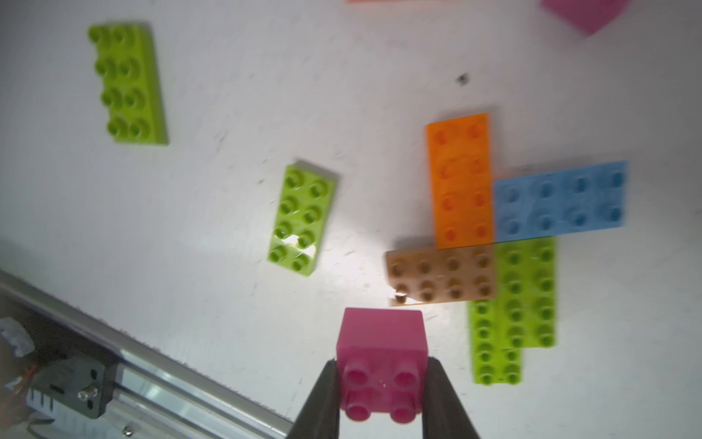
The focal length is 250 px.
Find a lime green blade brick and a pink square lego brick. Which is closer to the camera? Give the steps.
Lime green blade brick: at (125, 64), depth ≈ 15.4 cm
Pink square lego brick: at (381, 345), depth ≈ 8.4 cm
Compare the depths: 8.4 < 15.4
Closer to the camera: pink square lego brick
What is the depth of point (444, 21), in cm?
13.1
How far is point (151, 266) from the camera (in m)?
0.191
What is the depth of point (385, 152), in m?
0.149
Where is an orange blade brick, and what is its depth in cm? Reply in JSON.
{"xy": [457, 138], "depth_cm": 13.3}
